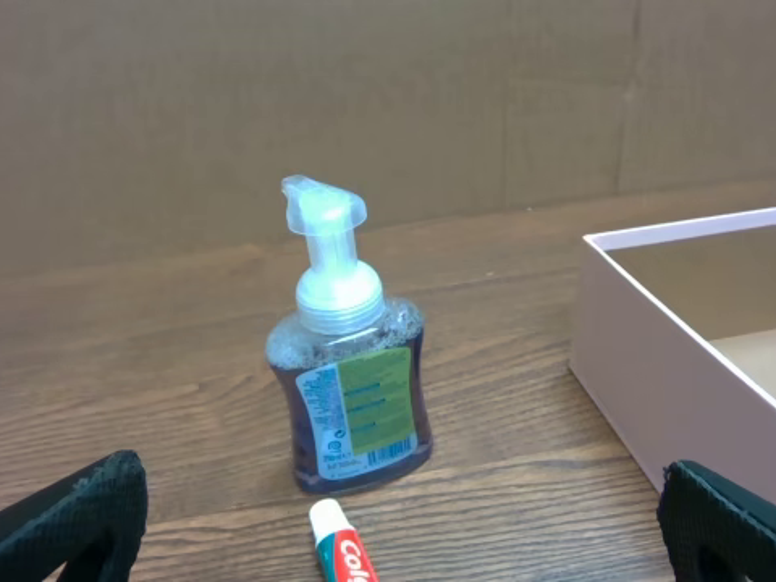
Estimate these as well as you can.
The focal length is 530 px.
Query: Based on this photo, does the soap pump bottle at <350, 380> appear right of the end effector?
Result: No
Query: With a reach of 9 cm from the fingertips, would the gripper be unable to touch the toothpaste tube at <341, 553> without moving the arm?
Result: Yes
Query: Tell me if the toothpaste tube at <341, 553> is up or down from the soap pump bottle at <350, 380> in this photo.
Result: Down
